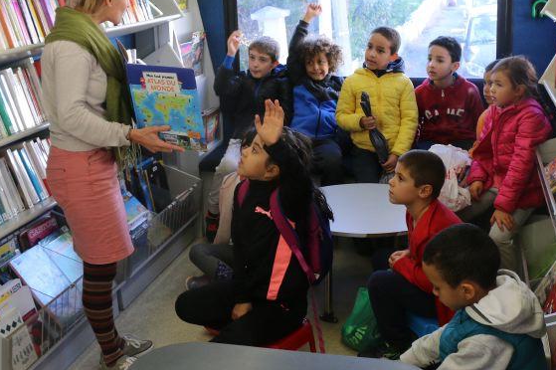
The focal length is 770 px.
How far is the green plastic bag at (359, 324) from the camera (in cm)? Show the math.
Edges: (358, 287), (366, 350)
Physical size ≈ 27.7 cm
Size in pixels = √((366 - 358)² + (350 - 287)²) = 64 px
Depth = focal length · physical size / size in pixels = 770 · 27.7 / 64 = 333.3 cm
